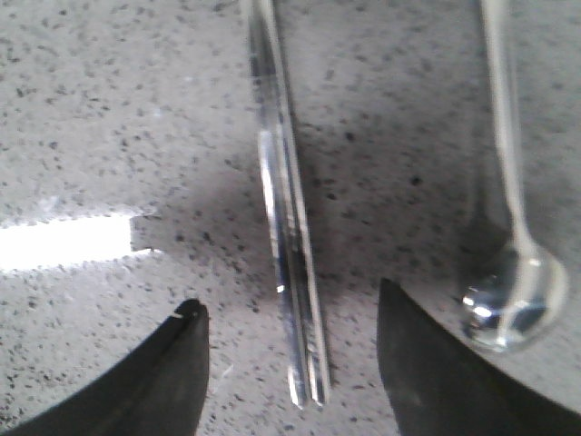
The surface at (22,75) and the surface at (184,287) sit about 3.3 inches from each other.
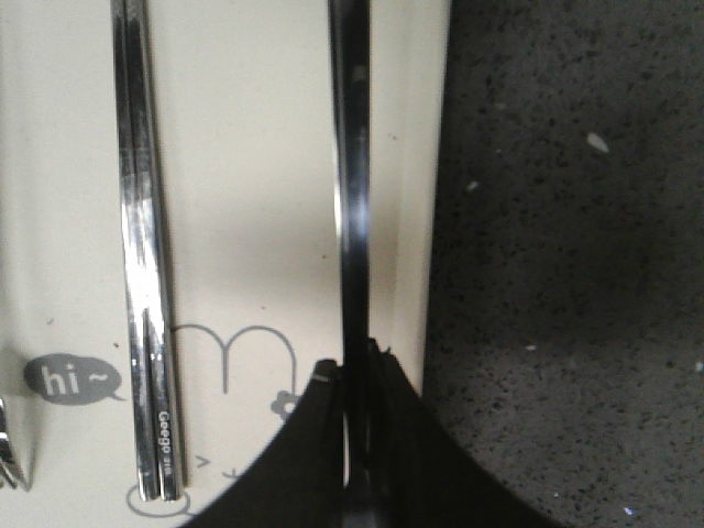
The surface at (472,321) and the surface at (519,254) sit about 1.0 inches from each other.
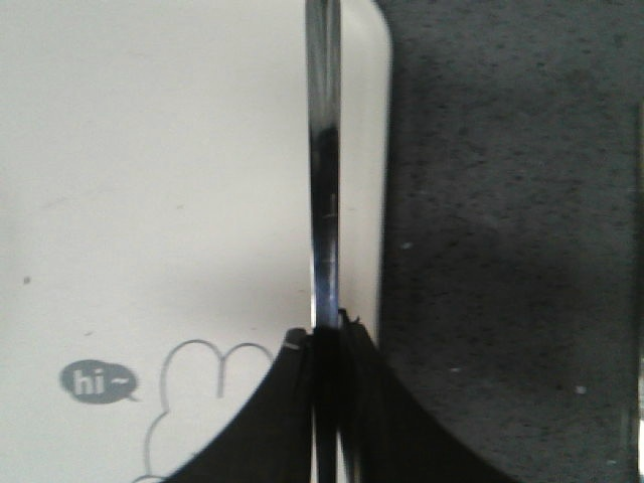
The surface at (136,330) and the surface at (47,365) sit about 1.5 inches from each other.
